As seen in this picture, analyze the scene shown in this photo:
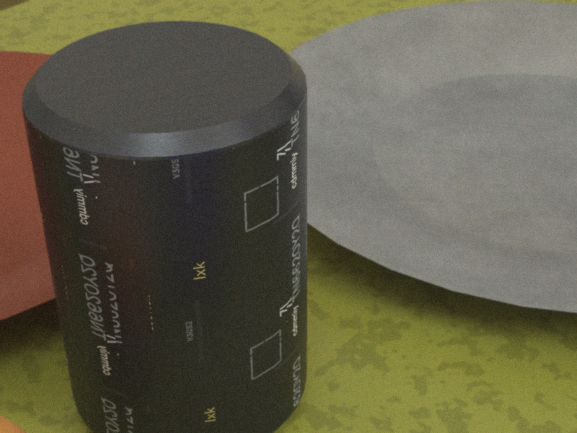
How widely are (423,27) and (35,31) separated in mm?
213

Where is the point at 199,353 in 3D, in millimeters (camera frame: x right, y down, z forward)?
(-24, 37, 267)

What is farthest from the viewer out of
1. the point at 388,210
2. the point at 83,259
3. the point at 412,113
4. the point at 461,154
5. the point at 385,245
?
the point at 412,113

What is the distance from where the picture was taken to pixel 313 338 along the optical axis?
340mm

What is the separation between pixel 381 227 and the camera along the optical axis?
1.218 ft

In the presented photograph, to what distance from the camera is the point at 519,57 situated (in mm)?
504

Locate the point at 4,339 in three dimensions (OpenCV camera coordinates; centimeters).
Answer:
(-9.6, 4.2, 34.1)

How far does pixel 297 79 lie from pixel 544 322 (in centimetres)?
14.1

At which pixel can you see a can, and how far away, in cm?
(175, 224), 24.3 cm

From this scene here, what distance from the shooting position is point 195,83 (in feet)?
0.836

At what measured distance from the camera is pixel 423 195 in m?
0.405

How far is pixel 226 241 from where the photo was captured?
0.821ft

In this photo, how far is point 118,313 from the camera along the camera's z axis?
0.261m

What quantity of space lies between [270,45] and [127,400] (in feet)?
0.347

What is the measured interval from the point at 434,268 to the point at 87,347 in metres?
0.126

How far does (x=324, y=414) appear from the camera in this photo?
1.018ft

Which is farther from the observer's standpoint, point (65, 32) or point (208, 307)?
point (65, 32)

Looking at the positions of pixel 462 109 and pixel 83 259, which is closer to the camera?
pixel 83 259
